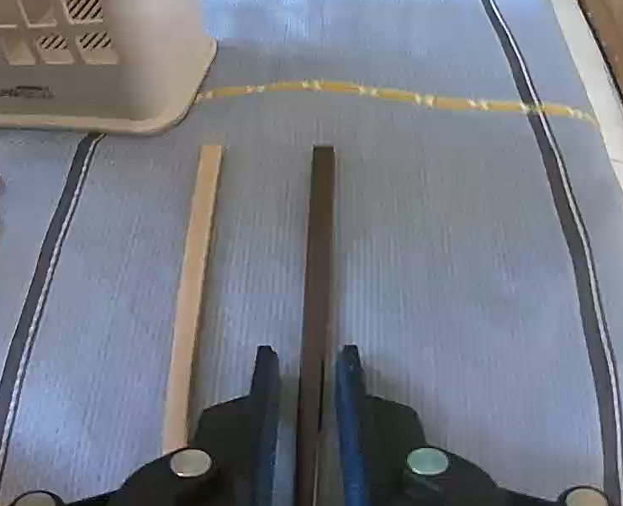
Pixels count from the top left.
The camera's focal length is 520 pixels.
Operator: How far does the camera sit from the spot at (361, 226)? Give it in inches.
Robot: 6.1 inches
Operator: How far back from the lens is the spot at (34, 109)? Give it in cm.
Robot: 17.8 centimeters
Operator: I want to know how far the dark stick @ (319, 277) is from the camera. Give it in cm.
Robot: 14.6 centimeters
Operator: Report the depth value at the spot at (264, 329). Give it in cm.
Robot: 13.9 centimeters
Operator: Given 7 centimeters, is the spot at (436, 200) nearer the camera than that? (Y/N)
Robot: N
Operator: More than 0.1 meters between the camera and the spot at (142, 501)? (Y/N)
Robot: N
